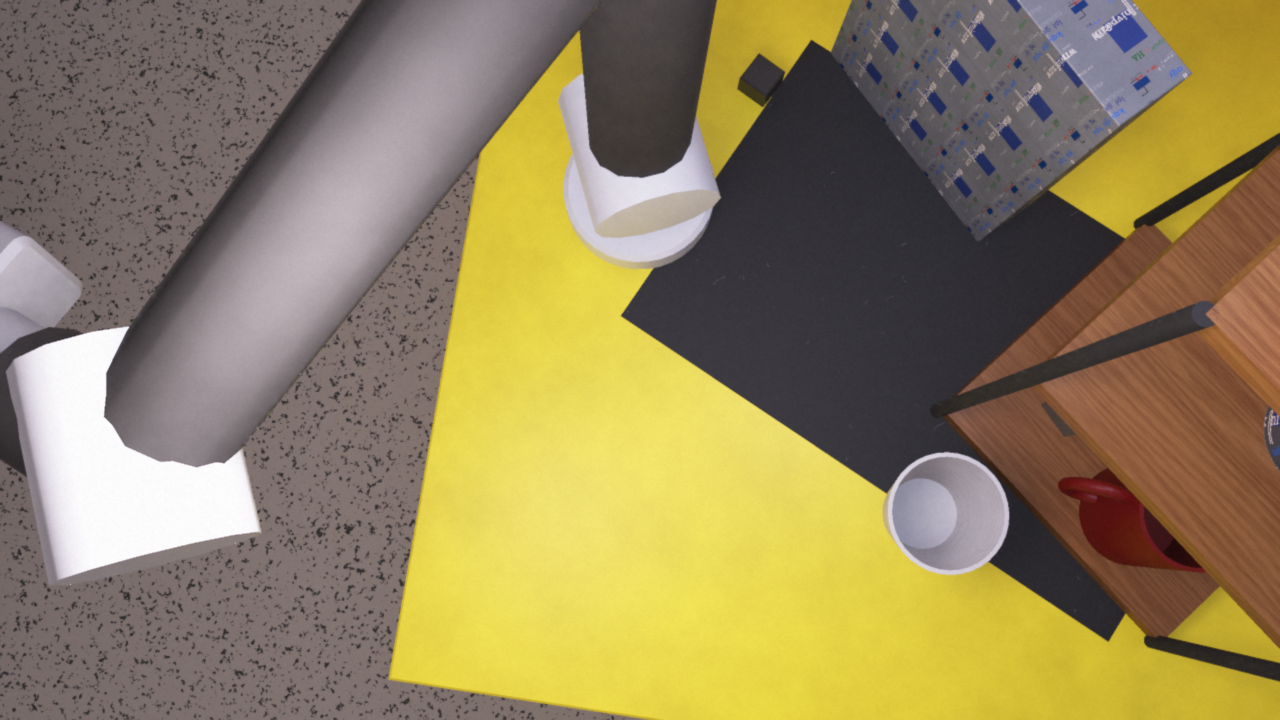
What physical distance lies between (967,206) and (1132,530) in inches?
11.00

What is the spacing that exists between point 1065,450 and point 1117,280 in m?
0.145

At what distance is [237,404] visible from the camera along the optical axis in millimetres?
485

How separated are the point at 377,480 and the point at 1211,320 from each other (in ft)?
4.512

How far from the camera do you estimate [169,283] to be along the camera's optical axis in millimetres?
472

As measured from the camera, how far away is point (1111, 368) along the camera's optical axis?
2.228 feet

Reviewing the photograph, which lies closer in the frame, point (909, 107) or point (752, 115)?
point (909, 107)

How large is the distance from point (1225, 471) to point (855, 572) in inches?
11.73

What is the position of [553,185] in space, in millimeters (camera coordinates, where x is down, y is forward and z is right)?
(-145, 930, -72)

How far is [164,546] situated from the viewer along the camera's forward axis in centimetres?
48.4

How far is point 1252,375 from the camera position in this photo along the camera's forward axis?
476mm

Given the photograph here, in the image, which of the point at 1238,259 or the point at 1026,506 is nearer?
the point at 1238,259

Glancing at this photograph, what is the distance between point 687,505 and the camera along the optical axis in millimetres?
893

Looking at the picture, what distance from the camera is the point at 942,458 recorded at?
0.821m

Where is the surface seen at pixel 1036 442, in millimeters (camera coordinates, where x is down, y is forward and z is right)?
(65, 882, 312)

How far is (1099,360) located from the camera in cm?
57.5

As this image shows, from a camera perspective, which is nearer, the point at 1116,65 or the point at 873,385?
the point at 1116,65

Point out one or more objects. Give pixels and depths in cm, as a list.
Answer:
- block [760, 80]: 91.3 cm
